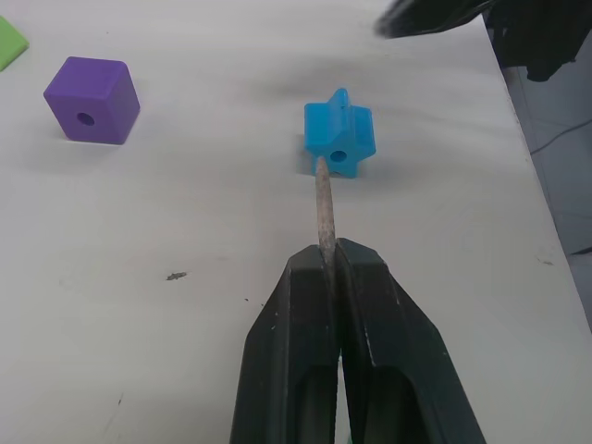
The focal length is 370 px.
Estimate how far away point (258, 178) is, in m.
0.17
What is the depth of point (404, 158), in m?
0.19
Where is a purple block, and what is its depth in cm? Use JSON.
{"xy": [91, 97], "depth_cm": 15.7}
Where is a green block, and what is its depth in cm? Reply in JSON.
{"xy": [15, 39], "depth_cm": 21.6}
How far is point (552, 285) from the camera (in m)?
0.15
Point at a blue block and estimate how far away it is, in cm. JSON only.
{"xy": [338, 127], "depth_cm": 15.6}
